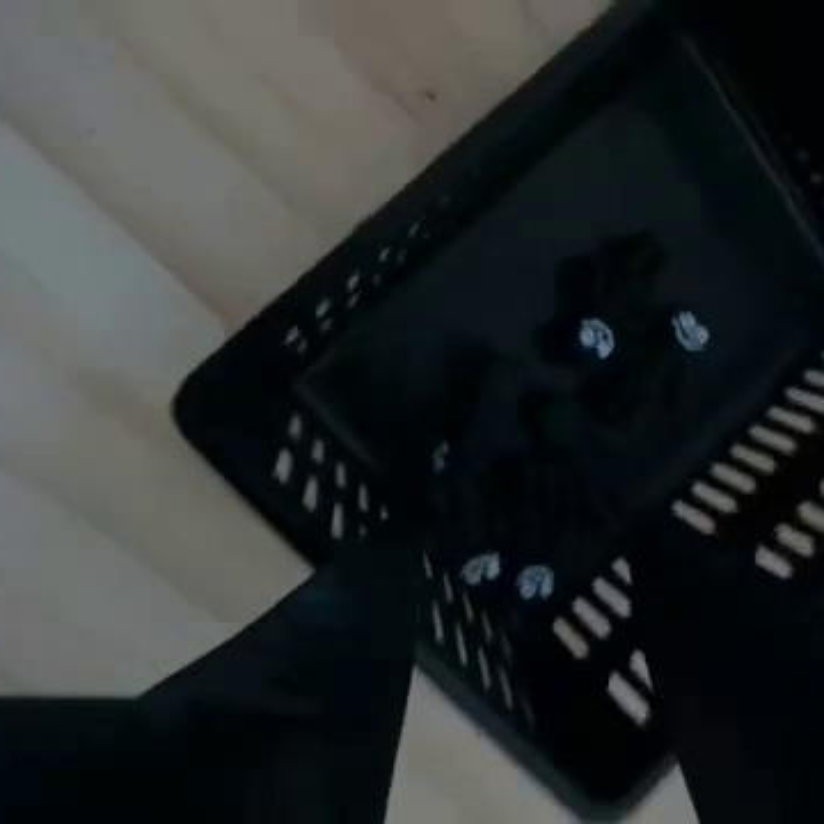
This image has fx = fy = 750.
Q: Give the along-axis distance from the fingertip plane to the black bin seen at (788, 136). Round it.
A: 10 cm in the pointing direction.
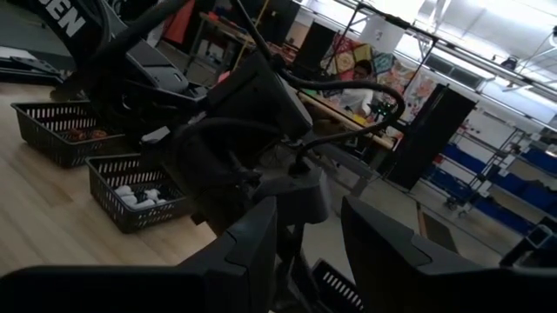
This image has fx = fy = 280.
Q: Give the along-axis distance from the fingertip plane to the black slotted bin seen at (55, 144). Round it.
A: 27 cm in the pointing direction.
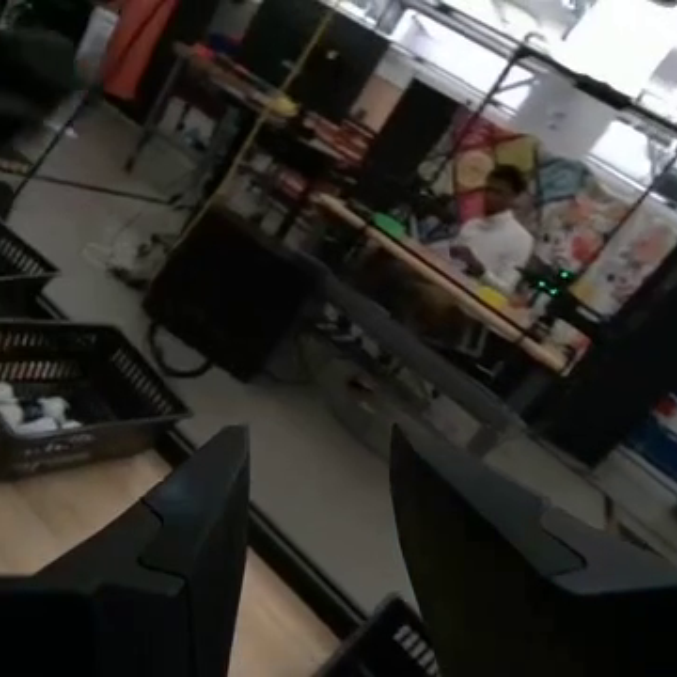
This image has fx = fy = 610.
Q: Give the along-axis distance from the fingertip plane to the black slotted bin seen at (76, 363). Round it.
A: 36 cm in the pointing direction.
